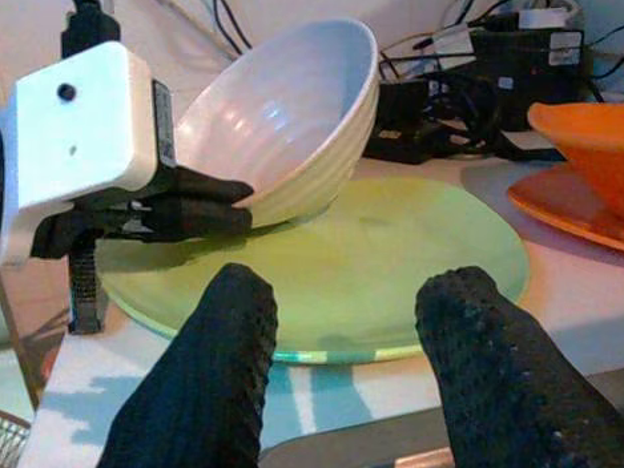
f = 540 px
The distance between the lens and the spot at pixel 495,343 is 3.0 inches.
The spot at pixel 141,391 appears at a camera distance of 2.8 inches.
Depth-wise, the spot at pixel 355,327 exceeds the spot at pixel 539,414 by 6.5 inches.
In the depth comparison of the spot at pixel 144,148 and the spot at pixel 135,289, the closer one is the spot at pixel 144,148.
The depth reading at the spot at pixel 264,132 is 15.0 inches.
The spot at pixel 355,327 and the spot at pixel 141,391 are 6.5 inches apart.
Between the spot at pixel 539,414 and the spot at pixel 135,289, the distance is 8.8 inches.
